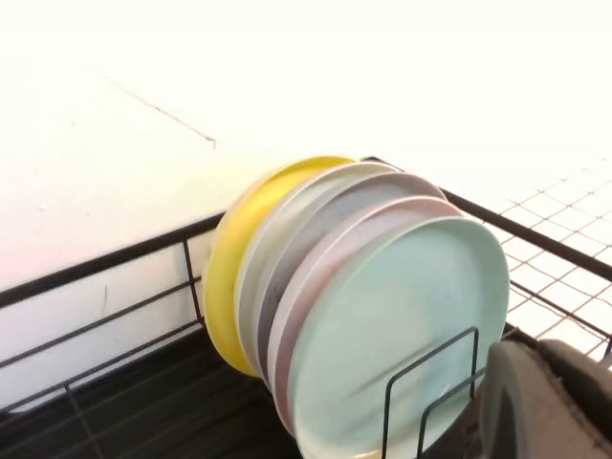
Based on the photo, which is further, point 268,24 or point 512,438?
point 268,24

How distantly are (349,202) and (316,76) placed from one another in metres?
0.208

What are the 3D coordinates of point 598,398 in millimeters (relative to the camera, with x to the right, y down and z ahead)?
(45, 26, 92)

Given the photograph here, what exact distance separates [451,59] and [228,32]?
0.288 metres

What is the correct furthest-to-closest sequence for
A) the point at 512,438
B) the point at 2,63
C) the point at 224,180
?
the point at 224,180 → the point at 2,63 → the point at 512,438

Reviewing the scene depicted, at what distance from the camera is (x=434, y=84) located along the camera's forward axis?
0.648 m

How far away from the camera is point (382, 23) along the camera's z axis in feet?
1.852

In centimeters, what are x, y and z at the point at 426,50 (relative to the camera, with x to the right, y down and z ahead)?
(12.5, -19.6, 61.8)

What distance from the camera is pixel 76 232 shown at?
1.517ft

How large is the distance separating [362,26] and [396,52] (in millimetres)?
57

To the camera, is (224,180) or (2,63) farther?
(224,180)

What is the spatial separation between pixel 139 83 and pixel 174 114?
3.8 centimetres

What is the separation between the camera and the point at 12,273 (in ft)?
1.461

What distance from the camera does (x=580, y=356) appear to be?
0.105 metres

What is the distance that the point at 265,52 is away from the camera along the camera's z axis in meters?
0.497

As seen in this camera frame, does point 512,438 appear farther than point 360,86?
No

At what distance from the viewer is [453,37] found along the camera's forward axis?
63.5 centimetres

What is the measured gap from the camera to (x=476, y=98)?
0.703 m

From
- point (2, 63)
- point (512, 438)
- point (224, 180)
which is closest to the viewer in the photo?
point (512, 438)

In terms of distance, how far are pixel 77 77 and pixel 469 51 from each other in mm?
433

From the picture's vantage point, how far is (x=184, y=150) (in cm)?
49.2

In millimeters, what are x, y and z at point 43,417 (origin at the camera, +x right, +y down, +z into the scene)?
(-221, 152, 489)

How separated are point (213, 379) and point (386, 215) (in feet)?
0.865
